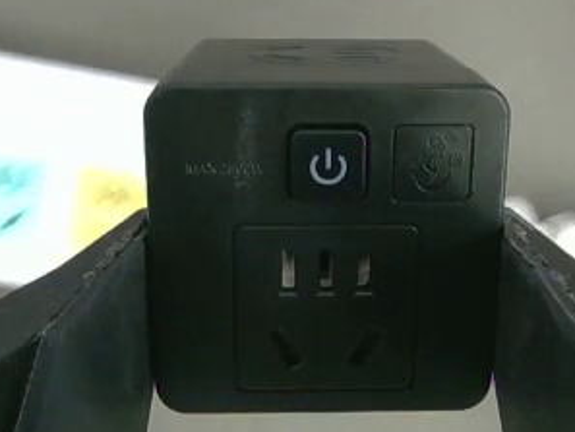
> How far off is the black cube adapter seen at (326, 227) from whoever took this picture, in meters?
Roughly 0.123 m from the viewpoint.
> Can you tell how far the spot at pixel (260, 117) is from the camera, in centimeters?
It's roughly 11.9 cm from the lens.
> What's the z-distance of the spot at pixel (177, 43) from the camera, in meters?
Roughly 0.306 m from the viewpoint.
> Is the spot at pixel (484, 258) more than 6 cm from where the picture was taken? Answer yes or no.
yes
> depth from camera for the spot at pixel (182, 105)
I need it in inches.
4.7 in.
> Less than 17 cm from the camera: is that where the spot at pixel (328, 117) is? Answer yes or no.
yes
